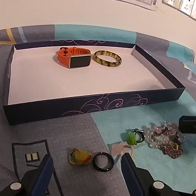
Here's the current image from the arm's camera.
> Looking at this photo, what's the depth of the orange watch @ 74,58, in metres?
0.24 metres.
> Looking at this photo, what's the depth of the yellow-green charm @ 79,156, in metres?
0.14 metres.
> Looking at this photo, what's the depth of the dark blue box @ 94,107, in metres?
0.19 metres.
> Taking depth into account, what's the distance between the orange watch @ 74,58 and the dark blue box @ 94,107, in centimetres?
11 centimetres.
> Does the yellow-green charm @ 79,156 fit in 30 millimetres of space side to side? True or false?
True.
